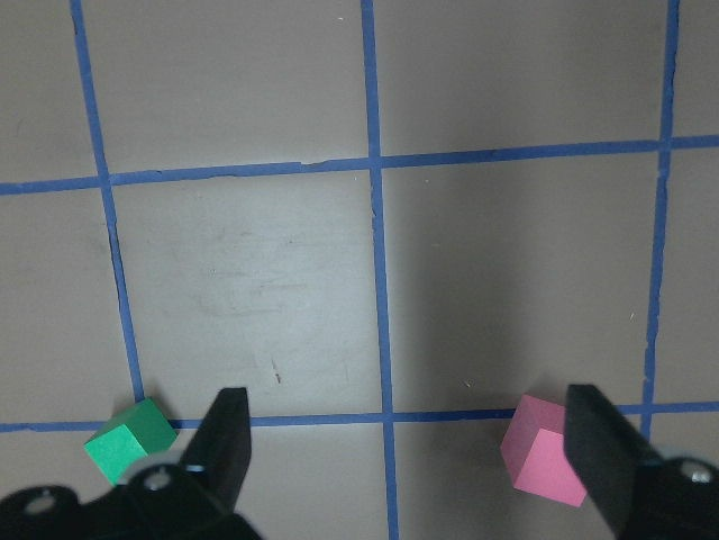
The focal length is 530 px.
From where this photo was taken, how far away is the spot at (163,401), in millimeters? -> The camera is 504 millimeters from the spot at (163,401).
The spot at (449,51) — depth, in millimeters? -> That's 423 millimeters.
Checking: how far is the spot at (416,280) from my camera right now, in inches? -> The depth is 18.3 inches.
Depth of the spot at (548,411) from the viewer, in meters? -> That's 0.464 meters.
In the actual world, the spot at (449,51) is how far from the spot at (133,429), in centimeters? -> My estimate is 41.9 centimeters.
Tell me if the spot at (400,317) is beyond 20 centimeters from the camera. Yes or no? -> Yes
